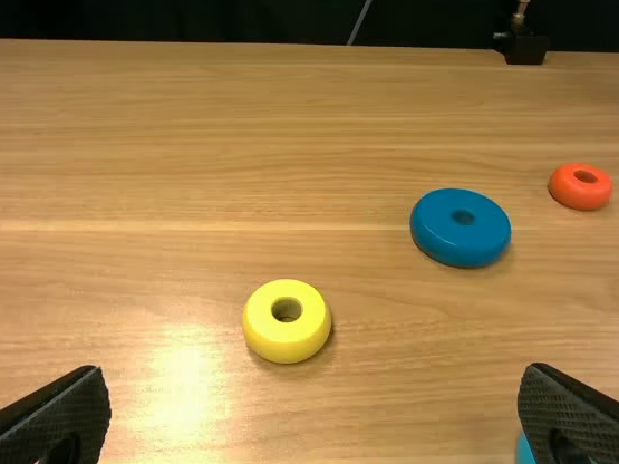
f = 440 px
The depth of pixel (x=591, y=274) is 284 mm.
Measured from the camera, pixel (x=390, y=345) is 240 mm away.
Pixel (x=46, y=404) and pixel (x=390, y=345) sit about 197 mm from each other.
